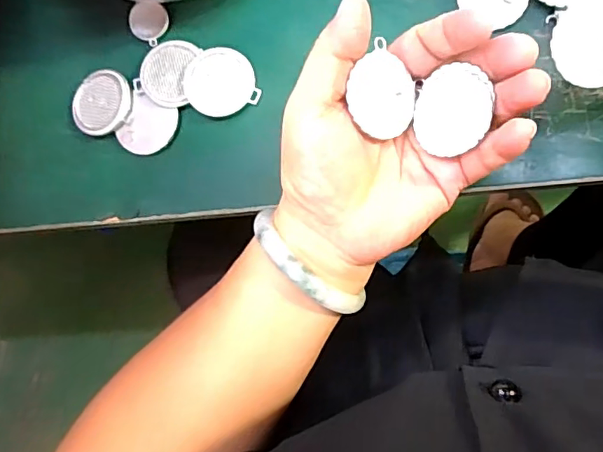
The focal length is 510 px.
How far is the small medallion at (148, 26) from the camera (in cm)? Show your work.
Endpoints: (151, 0), (151, 47)
Actual span ≈ 2.8 cm
Span in the image = 47 - 0 = 47 px
Distance = focal length × actual span / span in the image = 510 × 2.8 / 47 = 30.4 cm
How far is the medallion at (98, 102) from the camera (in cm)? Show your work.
Endpoints: (101, 69), (101, 137)
Actual span ≈ 4.0 cm
Span in the image = 137 - 69 = 68 px
Distance = focal length × actual span / span in the image = 510 × 4.0 / 68 = 30.0 cm
